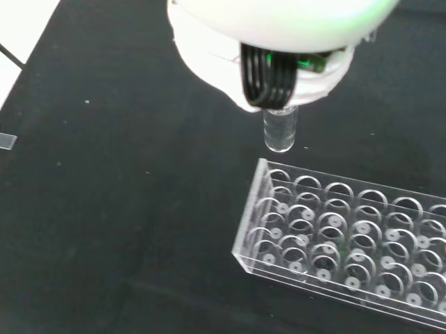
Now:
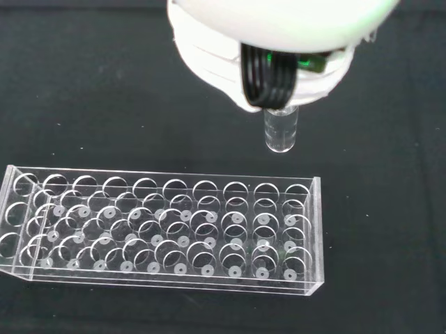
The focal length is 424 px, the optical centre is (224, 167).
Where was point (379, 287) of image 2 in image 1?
out of view
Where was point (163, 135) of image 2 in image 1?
[394, 147]
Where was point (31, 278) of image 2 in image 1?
[250, 271]
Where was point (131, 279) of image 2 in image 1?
[353, 296]
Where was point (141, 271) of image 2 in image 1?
[365, 290]
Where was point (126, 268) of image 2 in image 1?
[349, 284]
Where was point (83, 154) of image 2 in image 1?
[306, 154]
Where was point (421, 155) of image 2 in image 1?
out of view
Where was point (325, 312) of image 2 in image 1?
out of view
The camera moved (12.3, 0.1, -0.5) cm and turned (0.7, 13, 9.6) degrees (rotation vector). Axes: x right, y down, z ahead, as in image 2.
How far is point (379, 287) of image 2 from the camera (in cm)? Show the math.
In image 1: out of view, so can't triangulate
Estimated depth ≈ 36.7 cm
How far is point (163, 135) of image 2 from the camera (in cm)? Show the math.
In image 1: (394, 147)
Lens distortion: small
Without the rotation = (394, 147) rotated by (-0.7, -13, -9.6) degrees = (286, 135)
Disparity in x = 286 − 163 = 123 px
Pixels from centre = 286 − 224 = 62 px
Depth = (focal length × move right − pixels from centre × move ahead) / disparity = (424 × 12.3 − 62 × (-0.5)) / 123 = (5215.2 − (-31)) / 123 = 5246.2 / 123 = 42.7 cm
